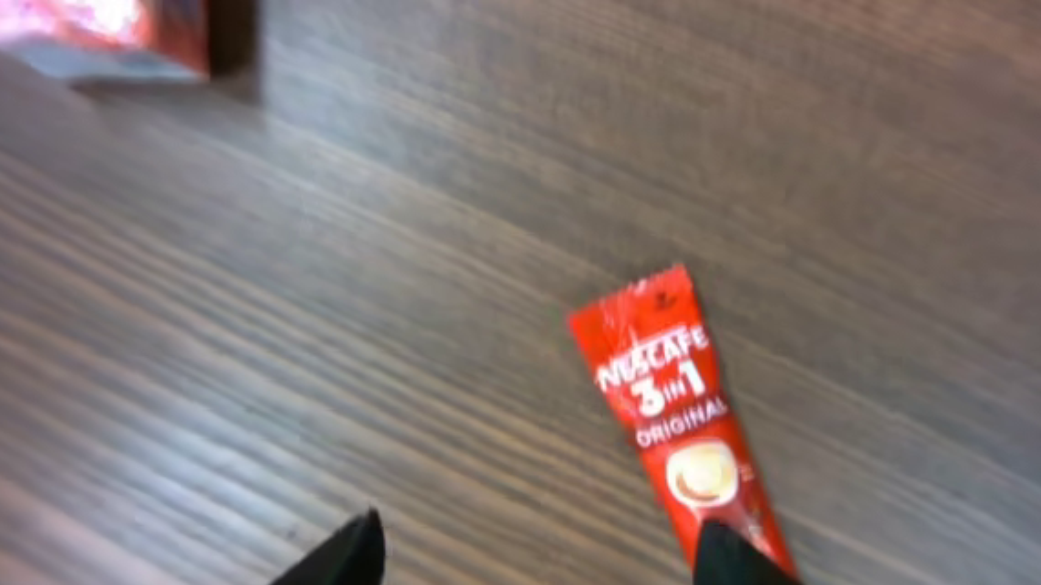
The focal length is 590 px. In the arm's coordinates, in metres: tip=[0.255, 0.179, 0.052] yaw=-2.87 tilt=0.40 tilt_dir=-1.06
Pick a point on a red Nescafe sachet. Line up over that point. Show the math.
Red Nescafe sachet: pixel (680, 412)
Going straight down, the gripper lands at: (564, 445)
Gap right in the picture ~ 0.030 m
Gap up in the picture ~ 0.011 m
Picture right, in the arm's axes = (cos(yaw), sin(yaw)) = (cos(-2.87), sin(-2.87)) = (-0.963, -0.268)
Picture up, in the arm's axes = (-sin(yaw), cos(yaw)) = (0.268, -0.963)
Move = gap right * picture right + gap up * picture up = 0.030 * (-0.963, -0.268) + 0.011 * (0.268, -0.963) = (-0.026, -0.019) m
Goal = tip + move = (0.255, 0.179) + (-0.026, -0.019) = (0.229, 0.160) m
Length of the move = sqrt((-0.026)**2 + (-0.019)**2) = 0.032 m
Lined up to begin with (within 0.02 m)? 0.032 >= 0.02, so no
